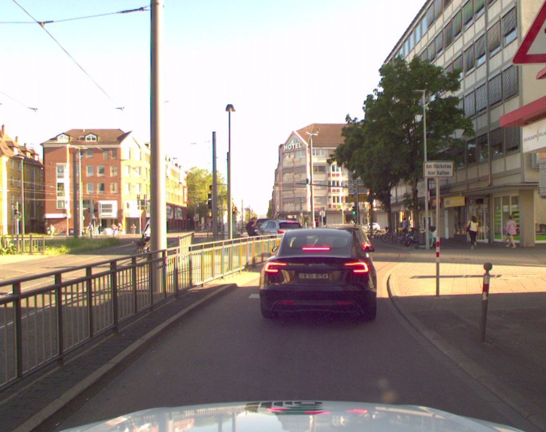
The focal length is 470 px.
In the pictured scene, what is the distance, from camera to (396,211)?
44815 mm

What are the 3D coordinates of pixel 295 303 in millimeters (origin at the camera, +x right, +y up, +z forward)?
(333, -1268, 6938)

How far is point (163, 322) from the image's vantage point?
683 centimetres

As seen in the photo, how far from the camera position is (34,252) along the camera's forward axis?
2257 centimetres

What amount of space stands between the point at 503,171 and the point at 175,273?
2426cm

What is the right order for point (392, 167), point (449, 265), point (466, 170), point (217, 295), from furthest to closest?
point (466, 170), point (392, 167), point (449, 265), point (217, 295)

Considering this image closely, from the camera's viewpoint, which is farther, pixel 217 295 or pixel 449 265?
pixel 449 265

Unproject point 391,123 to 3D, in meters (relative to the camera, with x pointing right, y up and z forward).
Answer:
(6.95, 5.28, 27.68)

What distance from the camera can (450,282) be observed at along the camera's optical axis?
1133 centimetres

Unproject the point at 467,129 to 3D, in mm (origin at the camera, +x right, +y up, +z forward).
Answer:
(11233, 4905, 27311)

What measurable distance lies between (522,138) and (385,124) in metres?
19.6

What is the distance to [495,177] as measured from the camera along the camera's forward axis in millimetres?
28509

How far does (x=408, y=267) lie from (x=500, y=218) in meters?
15.8

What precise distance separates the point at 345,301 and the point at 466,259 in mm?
12772

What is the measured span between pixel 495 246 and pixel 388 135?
29.4ft

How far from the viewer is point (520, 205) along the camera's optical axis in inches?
996

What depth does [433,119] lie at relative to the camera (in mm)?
29001

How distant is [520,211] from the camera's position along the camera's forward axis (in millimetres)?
25429

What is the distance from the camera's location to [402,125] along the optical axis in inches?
1266

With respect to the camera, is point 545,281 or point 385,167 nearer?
point 545,281

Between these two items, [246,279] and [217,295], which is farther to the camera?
[246,279]

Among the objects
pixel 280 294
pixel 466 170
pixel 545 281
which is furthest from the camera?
pixel 466 170

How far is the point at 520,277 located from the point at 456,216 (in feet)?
82.2
